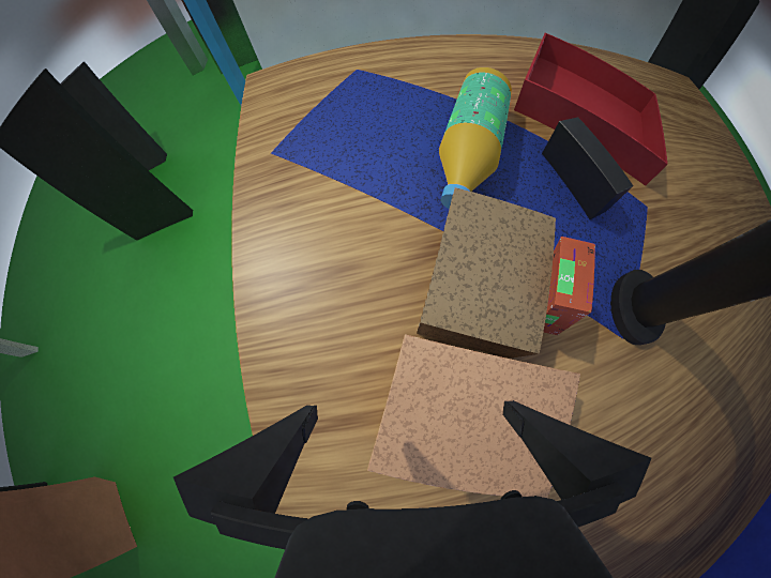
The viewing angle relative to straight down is 16 degrees.
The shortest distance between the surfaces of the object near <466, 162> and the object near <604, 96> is 16 mm.
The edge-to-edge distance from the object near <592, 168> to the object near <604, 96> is 37 mm.
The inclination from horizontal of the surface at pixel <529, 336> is 0 degrees.
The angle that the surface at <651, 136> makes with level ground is 90 degrees.
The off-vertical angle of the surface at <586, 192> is 0 degrees.
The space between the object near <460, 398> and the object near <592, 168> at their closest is 205 mm.
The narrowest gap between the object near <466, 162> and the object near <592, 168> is 60 mm.
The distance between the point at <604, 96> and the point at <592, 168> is 302 mm.
